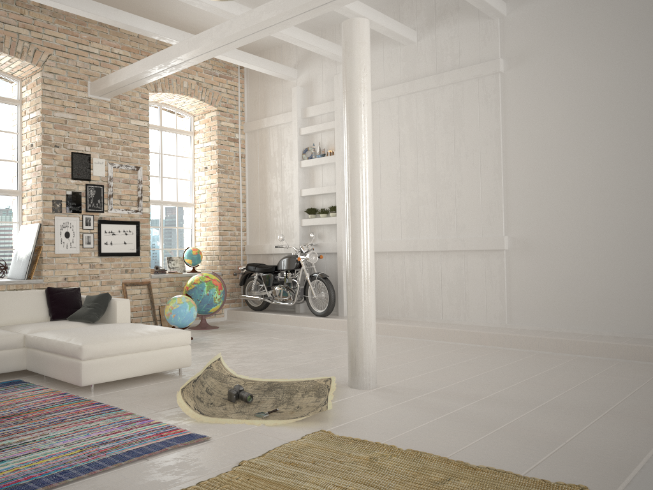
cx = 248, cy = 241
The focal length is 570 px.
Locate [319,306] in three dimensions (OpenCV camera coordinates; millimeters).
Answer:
(1155, 1048, 9244)

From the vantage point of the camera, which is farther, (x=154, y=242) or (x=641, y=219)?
(x=154, y=242)

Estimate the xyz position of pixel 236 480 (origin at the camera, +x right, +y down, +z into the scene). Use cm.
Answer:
(-6, 118, 281)

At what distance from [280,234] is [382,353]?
3.03 meters

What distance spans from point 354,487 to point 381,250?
19.4ft

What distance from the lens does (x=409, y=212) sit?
26.5ft

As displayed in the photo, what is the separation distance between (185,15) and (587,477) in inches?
310

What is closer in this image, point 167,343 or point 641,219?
point 167,343

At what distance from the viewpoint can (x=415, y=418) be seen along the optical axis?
384 cm

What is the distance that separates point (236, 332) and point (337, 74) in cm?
424

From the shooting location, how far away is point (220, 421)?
3.83m

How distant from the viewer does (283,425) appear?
12.2 ft

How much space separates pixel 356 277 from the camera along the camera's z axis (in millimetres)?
4734

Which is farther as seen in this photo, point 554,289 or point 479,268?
point 479,268

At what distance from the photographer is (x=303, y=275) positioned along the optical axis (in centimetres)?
904

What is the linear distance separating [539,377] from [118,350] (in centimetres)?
372

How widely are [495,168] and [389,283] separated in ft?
7.13

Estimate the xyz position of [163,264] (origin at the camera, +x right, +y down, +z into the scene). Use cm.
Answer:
(-148, 39, 992)

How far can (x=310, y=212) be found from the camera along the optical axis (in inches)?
364

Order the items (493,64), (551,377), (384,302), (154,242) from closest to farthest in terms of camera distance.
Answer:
(551,377), (493,64), (384,302), (154,242)

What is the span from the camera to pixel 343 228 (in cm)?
874

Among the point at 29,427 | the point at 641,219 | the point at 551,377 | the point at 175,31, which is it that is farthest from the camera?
the point at 175,31

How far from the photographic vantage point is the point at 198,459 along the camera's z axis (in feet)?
10.3
